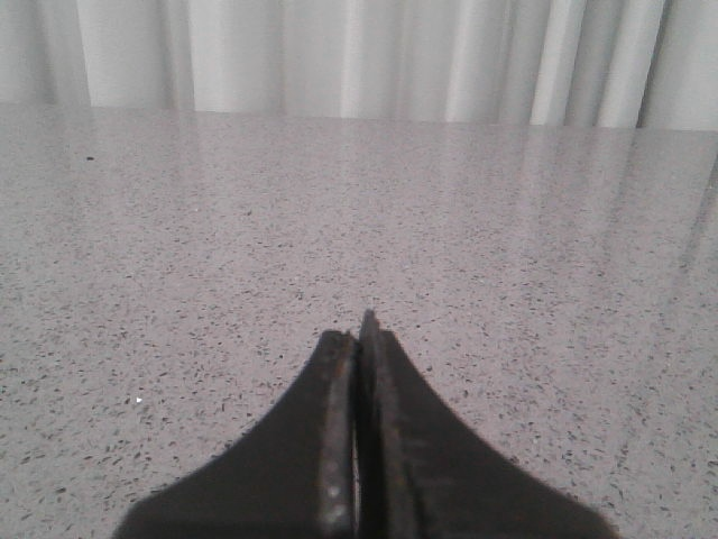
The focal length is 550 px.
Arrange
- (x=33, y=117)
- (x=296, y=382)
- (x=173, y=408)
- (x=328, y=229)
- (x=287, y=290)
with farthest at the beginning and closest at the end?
(x=33, y=117), (x=328, y=229), (x=287, y=290), (x=173, y=408), (x=296, y=382)

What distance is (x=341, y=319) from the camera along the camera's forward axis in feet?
0.908

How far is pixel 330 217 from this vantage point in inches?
15.57

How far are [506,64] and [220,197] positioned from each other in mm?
426

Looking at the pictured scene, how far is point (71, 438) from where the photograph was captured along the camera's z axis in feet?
0.656

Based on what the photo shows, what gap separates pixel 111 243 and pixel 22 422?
158 mm

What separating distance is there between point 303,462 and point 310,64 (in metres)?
0.665

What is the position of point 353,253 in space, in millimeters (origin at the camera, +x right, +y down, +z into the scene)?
(-4, 5, 344)

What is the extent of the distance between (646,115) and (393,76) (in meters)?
0.331

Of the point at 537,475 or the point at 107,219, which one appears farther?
the point at 107,219

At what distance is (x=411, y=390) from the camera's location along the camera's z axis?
88 mm

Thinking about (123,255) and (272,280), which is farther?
(123,255)

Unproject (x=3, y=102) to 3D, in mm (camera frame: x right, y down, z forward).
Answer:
(-445, -177, 693)

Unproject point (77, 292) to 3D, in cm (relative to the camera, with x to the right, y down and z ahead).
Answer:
(-14.8, 2.5, 29.1)

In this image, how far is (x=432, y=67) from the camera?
679mm

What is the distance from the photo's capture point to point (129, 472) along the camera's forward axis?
18.7cm

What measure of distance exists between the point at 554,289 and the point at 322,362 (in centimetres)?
24.4

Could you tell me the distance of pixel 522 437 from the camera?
0.683ft

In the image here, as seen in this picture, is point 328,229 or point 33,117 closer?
point 328,229

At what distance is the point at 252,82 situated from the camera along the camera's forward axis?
68.3 cm

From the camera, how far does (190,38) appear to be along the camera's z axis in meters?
0.664

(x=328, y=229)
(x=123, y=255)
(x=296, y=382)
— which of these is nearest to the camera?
(x=296, y=382)

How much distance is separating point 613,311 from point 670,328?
2.7 cm
